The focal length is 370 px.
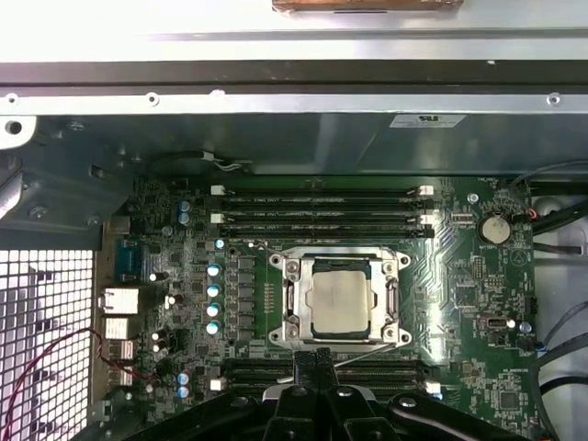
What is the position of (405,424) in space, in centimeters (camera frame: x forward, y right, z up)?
(10.2, 3.2, -5.6)

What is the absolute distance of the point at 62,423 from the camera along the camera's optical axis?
0.668 ft

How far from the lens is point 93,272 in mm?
235

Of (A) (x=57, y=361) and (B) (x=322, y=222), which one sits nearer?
(A) (x=57, y=361)

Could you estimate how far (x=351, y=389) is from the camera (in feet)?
0.38

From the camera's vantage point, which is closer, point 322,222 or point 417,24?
point 322,222

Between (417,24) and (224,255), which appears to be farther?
(417,24)

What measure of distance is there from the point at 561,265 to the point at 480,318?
0.08 meters

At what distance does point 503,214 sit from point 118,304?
28.0cm

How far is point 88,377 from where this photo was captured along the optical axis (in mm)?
230

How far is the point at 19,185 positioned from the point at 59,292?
85 mm

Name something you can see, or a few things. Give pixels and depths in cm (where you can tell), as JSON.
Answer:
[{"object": "thin silver wire rod", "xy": [374, 352]}, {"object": "green circuit board", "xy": [459, 303], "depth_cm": 26.5}, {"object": "large square window", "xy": [340, 301]}]

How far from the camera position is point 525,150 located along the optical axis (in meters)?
0.20

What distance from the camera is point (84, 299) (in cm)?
22.5

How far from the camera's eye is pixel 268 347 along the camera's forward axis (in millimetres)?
265

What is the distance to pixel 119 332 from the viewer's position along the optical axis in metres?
0.24

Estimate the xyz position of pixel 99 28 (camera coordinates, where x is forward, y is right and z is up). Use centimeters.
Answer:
(30.1, -16.1, 16.4)

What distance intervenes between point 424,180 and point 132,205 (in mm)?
217
